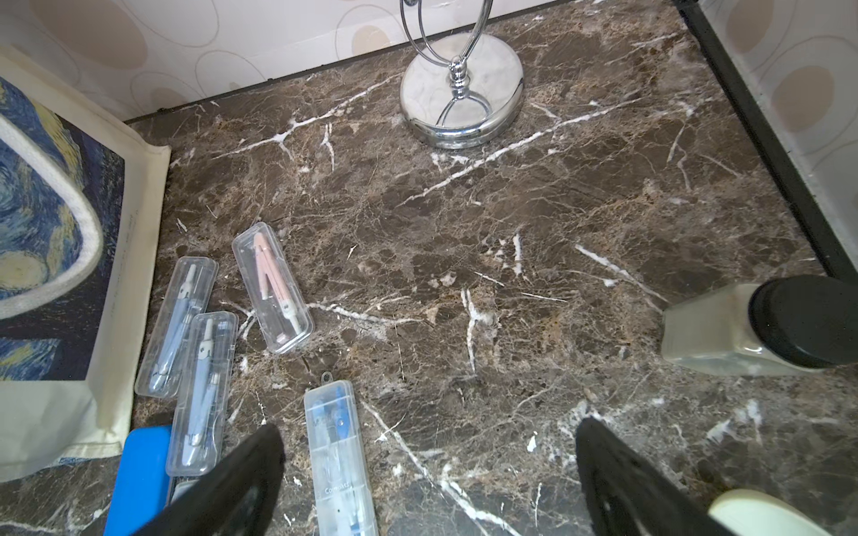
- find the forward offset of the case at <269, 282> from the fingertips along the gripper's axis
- ~21.4 centimeters.
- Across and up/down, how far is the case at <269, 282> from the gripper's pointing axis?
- 17.0 centimeters left and 6.8 centimeters down.
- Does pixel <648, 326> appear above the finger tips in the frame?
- Yes.
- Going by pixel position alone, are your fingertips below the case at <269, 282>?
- Yes.
